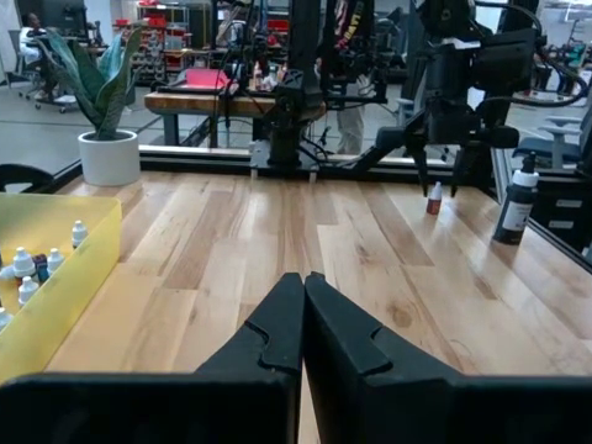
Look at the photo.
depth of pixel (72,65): 67cm.
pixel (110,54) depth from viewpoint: 69cm.
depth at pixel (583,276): 50cm.
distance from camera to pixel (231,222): 58cm.
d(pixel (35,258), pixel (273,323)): 42cm.
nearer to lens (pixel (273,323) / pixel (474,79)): Pixel (273,323).
